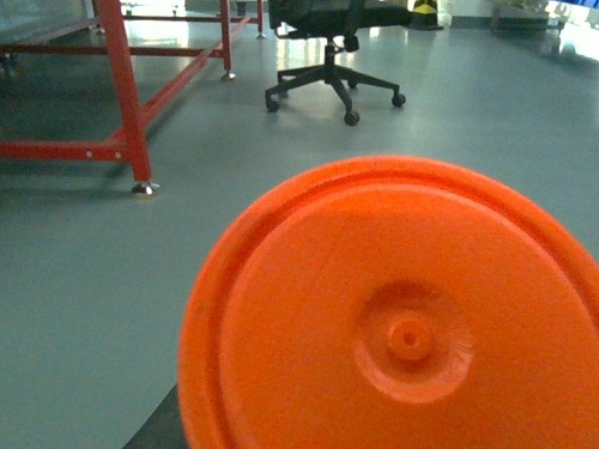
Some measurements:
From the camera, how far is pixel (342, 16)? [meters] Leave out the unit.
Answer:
1.865
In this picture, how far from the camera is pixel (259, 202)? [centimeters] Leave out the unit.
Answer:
7.2
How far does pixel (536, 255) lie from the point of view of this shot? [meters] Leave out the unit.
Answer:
0.064
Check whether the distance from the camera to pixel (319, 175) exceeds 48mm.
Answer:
Yep.
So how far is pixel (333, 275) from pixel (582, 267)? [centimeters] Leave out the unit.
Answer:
3.4
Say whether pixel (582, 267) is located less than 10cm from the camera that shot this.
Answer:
Yep.
